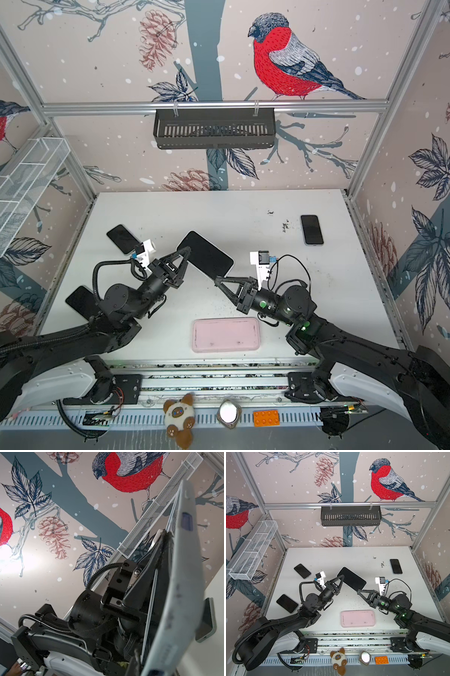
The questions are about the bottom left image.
Prompt: What's the depth of point [217, 654] in this frame?
Response: It's 38.0 cm away.

Prompt: What's the depth of point [14, 573] in this frame?
Response: It's 76.5 cm away.

Prompt: What's the depth of point [4, 552] in this frame?
Response: It's 76.9 cm away.

Prompt: What's the depth of point [59, 625] in this frame?
Response: It's 39.0 cm away.

Prompt: What's the depth of point [133, 485] in this frame?
Response: It's 71.9 cm away.

Prompt: What's the depth of point [128, 605] in this frame?
Response: It's 18.5 cm away.

